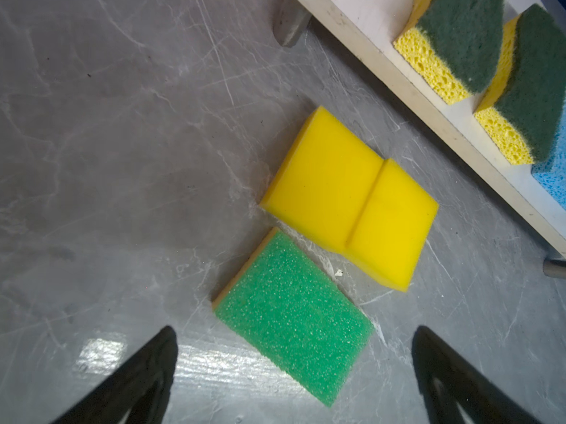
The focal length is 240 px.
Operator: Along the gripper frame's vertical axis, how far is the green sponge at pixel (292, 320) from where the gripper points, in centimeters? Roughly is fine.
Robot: Down 6 cm
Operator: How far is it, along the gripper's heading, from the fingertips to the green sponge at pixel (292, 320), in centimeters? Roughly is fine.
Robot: Roughly 6 cm
